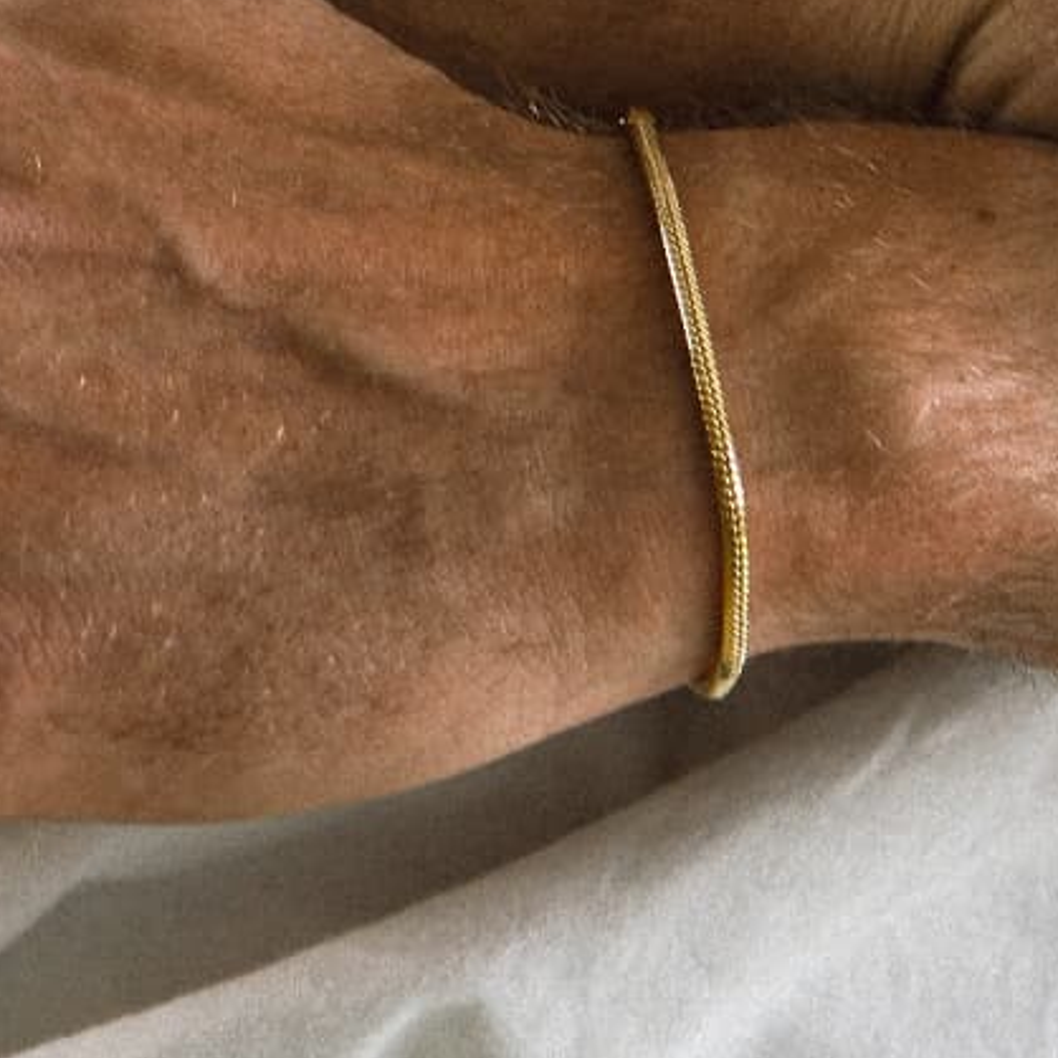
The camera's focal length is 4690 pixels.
the gold chain bracelet at pixel (712,408) longest visible dimension ... 6.4 cm.
depth of the gold chain bracelet at pixel (712,408) ... 51.1 cm.
